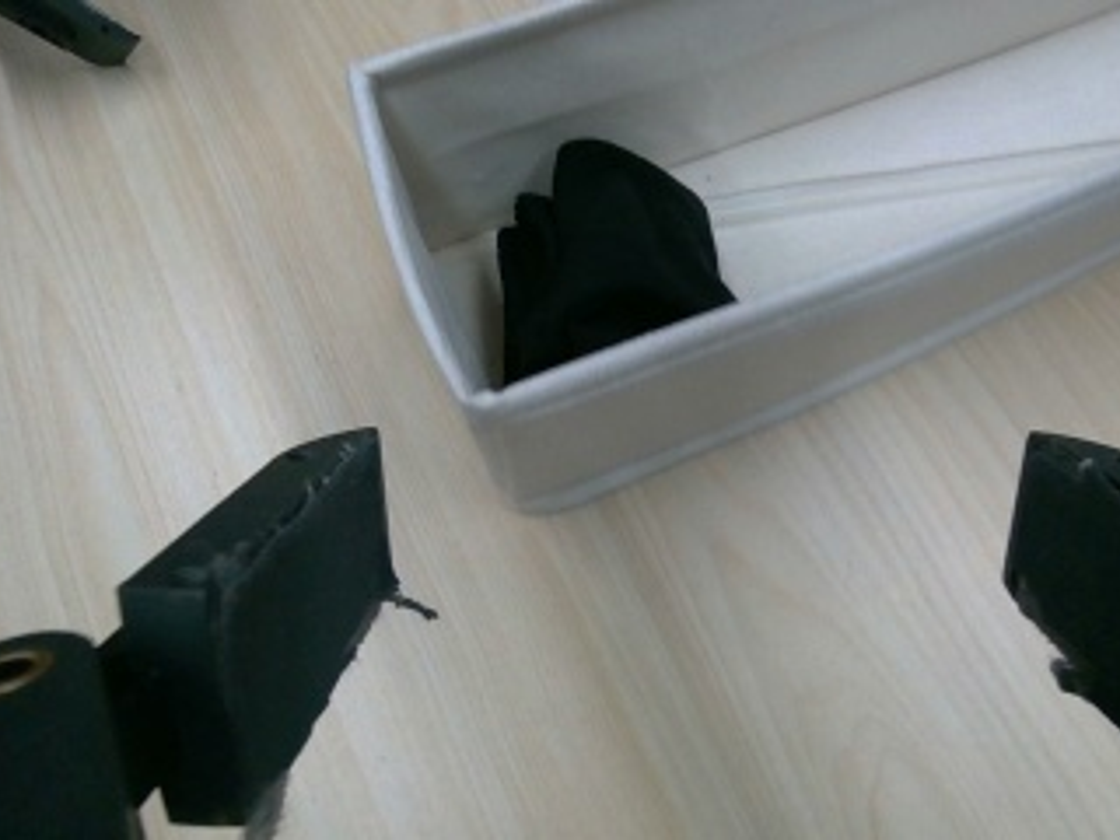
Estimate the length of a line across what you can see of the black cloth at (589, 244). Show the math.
True span ≈ 7.5 cm
Endpoints: (503, 276), (700, 203)
Apparent span = √((700 − 503)² + (276 − 203)²) = 210 px
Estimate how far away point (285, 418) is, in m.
0.263
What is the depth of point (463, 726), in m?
0.239
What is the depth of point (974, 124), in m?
0.315
